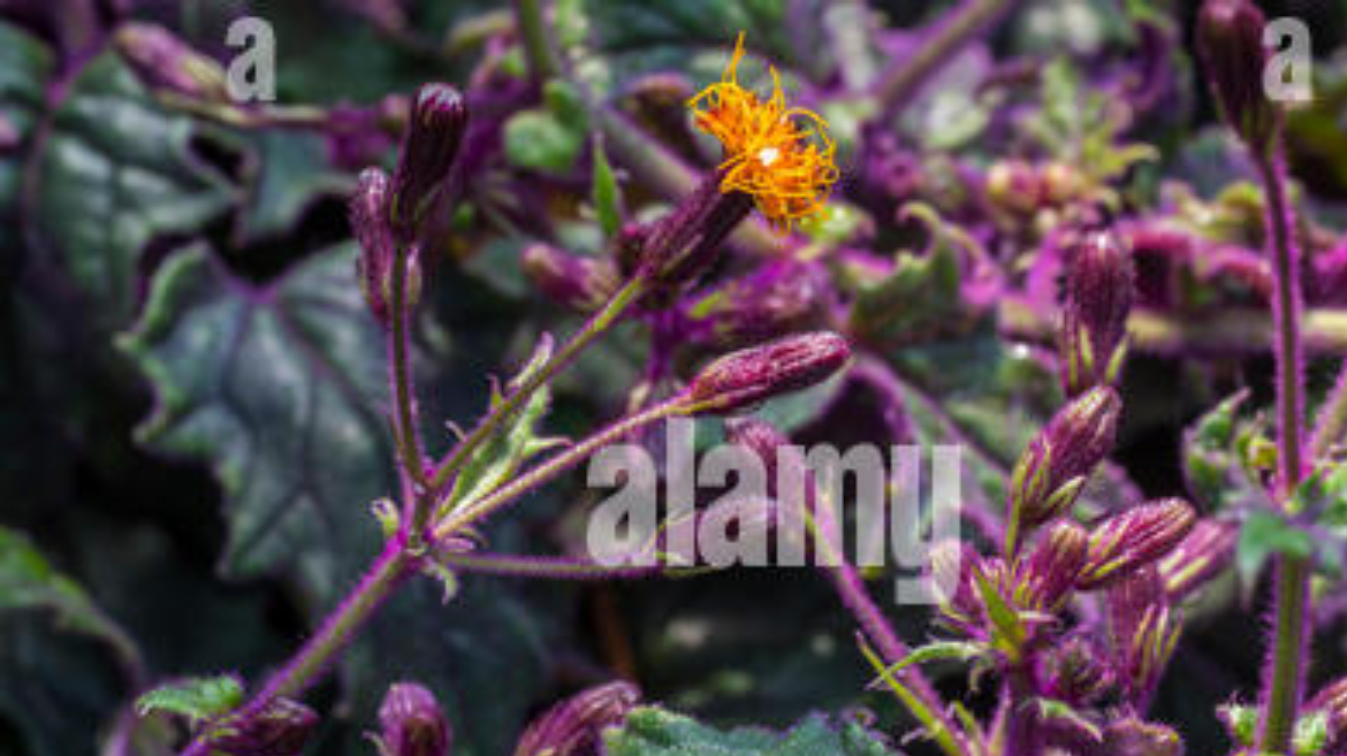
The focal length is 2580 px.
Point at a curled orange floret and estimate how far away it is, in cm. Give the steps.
Location: (768, 146)
Opposite edges: (720, 81), (816, 212)
Span in pixels = √((816 − 720)² + (212 − 81)²) = 162 px
Real span ≈ 1.6 cm
Depth = focal length × real span ÷ span in pixels = 2580 × 1.6 ÷ 162 = 25.5 cm
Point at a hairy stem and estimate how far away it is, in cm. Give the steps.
Location: (1286, 460)
Opposite edges: (1279, 136), (1286, 743)
Span in pixels = √((1286 − 1279)² + (743 − 136)²) = 607 px
Real span ≈ 5.3 cm
Depth = focal length × real span ÷ span in pixels = 2580 × 5.3 ÷ 607 = 22.5 cm
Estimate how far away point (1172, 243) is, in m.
0.308
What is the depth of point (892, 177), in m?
0.318
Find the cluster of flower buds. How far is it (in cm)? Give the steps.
Location: (405, 198)
Opposite edges: (367, 305), (443, 84)
Span in pixels = √((443 − 367)² + (305 − 84)²) = 234 px
Real span ≈ 2.1 cm
Depth = focal length × real span ÷ span in pixels = 2580 × 2.1 ÷ 234 = 23.2 cm
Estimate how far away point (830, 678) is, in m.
0.309
